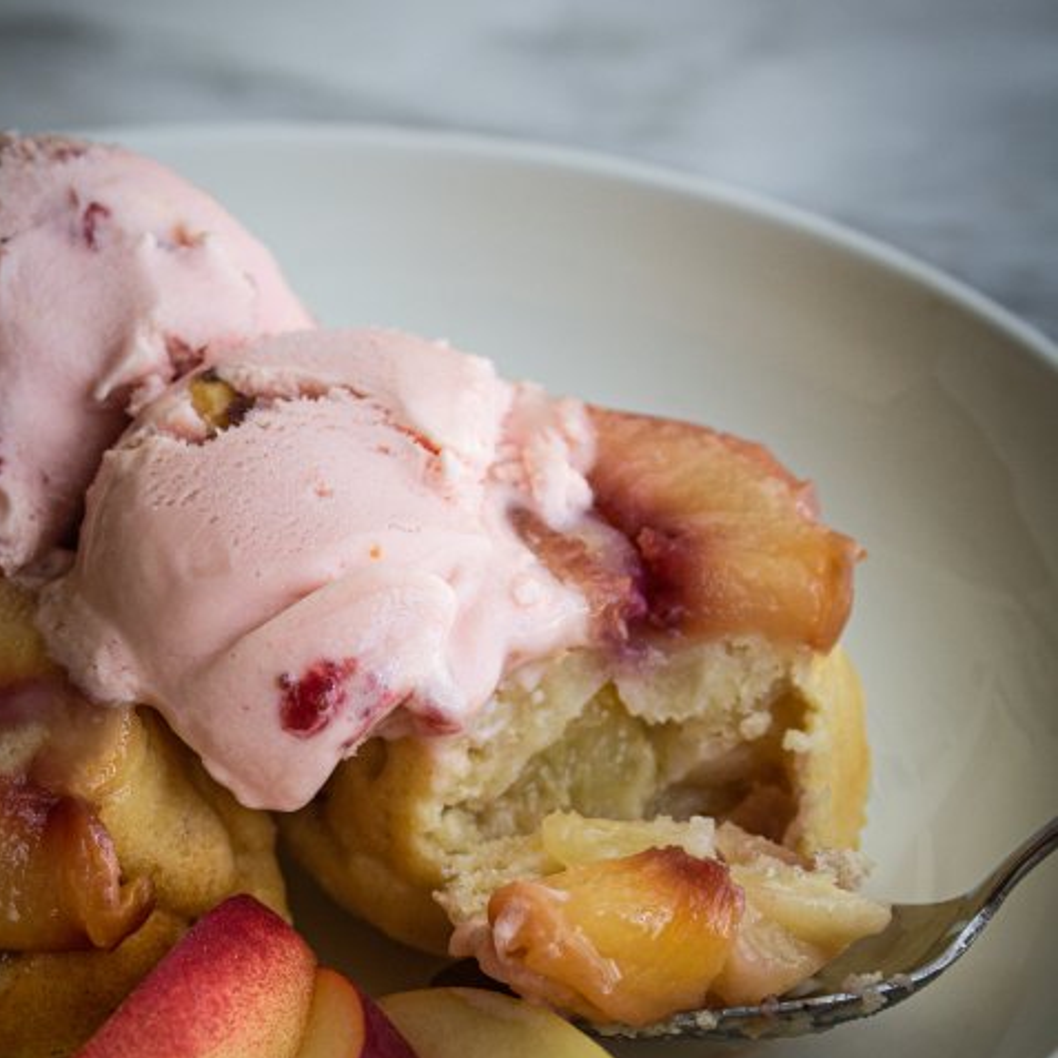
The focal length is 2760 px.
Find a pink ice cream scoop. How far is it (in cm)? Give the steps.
Position in the image: (324, 553)
Endpoints: (63, 659), (586, 442)
Span in pixels = √((586 − 63)² + (659 − 442)²) = 566 px
Real span ≈ 6.3 cm
Depth = focal length × real span ÷ span in pixels = 2760 × 6.3 ÷ 566 = 30.7 cm
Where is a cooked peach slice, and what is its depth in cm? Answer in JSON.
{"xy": [12, 870], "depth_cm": 29.9}
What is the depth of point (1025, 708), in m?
0.354
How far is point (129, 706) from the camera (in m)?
0.308
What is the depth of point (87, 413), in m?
0.328
